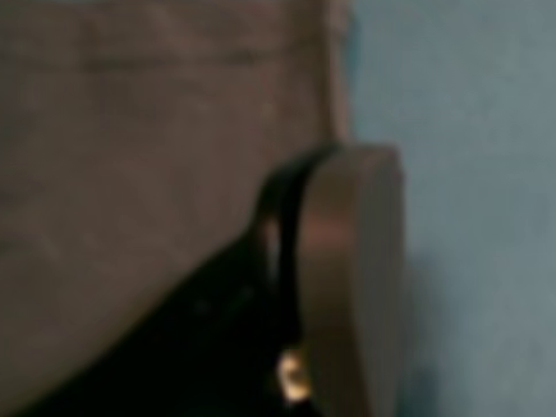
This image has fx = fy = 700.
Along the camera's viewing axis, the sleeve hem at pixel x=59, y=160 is 21 centimeters out.
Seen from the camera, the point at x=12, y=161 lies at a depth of 22 centimeters.
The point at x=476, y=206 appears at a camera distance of 17 centimeters.
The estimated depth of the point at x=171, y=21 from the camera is 21 centimeters.
